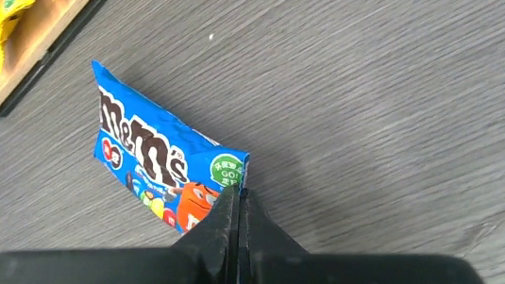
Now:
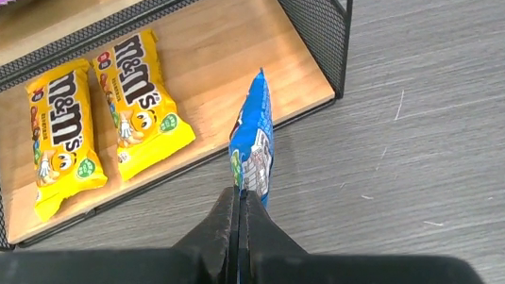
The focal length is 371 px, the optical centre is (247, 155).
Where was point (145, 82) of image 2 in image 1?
out of view
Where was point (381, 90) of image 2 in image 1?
out of view
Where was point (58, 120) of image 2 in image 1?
out of view
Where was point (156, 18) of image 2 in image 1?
out of view
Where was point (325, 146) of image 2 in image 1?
out of view
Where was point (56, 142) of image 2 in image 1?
out of view
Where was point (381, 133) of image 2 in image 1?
out of view
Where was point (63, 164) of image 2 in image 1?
out of view
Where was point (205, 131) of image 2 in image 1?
out of view
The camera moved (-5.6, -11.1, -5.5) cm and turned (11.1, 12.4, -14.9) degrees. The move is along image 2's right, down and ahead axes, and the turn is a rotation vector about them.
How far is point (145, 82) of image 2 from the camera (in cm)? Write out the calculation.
Match in image 1: out of view, so can't triangulate
Depth ≈ 28.8 cm
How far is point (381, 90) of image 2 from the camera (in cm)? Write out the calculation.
Match in image 1: out of view, so can't triangulate
Depth ≈ 29.9 cm
